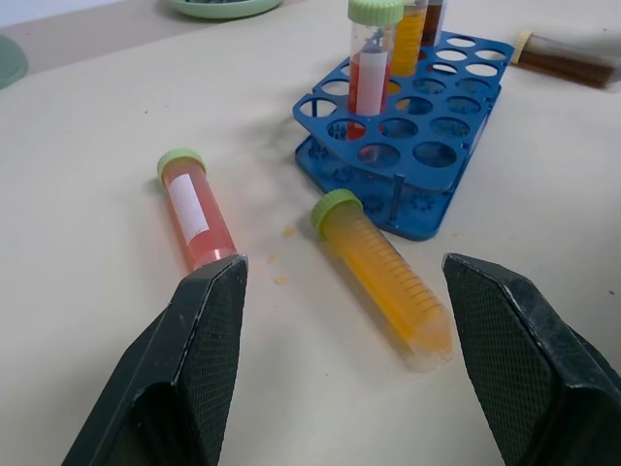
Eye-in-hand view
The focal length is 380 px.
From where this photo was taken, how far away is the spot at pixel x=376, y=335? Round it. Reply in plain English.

It's 20 centimeters away.

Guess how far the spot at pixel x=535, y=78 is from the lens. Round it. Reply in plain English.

Estimated at 39 centimeters.

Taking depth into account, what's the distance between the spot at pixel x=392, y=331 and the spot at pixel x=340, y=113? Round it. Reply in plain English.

Approximately 16 centimeters.

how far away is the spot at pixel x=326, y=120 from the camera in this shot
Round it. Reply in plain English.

About 27 centimeters.

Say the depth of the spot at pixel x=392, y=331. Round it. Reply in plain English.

Approximately 20 centimeters.

